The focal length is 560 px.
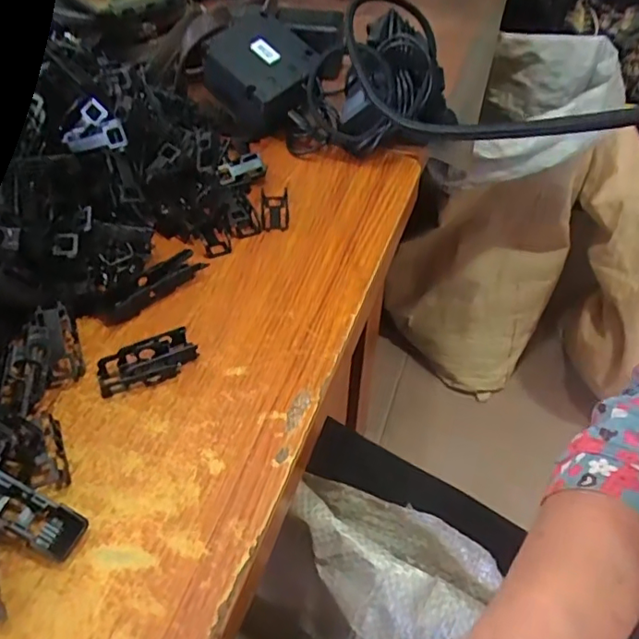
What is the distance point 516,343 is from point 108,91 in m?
0.833

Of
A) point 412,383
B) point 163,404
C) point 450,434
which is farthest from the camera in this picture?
point 412,383

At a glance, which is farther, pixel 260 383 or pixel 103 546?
pixel 260 383

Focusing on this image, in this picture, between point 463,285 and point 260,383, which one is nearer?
point 260,383

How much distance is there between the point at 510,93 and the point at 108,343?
0.951 metres

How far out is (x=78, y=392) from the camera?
0.959 feet

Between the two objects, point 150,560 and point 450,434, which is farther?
point 450,434

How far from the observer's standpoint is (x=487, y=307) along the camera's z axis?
3.247ft

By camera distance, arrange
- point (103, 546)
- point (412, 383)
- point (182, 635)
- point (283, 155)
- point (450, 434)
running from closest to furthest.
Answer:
point (182, 635), point (103, 546), point (283, 155), point (450, 434), point (412, 383)

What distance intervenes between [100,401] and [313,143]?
0.931 feet

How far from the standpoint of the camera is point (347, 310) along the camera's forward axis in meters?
0.334

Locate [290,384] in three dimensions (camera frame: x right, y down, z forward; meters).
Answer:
(-0.015, 0.035, 0.297)

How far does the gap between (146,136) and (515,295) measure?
764mm

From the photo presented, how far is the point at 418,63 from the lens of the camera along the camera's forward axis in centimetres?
44.4

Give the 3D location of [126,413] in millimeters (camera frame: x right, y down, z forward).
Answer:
(-98, 48, 283)

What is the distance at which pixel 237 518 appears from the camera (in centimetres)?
24.5

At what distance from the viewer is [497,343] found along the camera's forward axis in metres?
1.013

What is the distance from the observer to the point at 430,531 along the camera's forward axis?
13.71 inches

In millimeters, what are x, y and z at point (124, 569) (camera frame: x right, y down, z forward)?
(-81, 103, 230)

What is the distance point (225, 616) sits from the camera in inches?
8.64

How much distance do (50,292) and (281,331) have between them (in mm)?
127

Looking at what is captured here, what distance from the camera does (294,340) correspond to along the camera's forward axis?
318 mm

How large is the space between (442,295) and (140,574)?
2.790 feet
